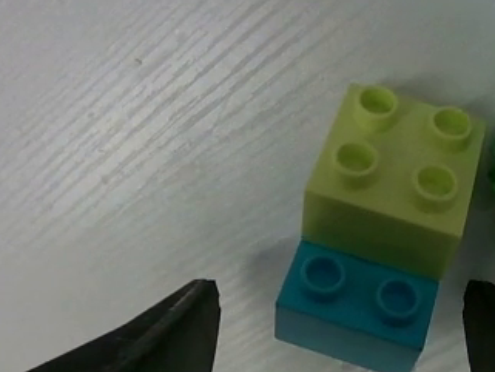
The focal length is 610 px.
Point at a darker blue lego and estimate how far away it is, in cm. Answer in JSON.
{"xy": [360, 312], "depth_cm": 12.3}
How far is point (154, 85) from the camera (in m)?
0.15
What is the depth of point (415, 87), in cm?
14.2
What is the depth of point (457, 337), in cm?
15.6
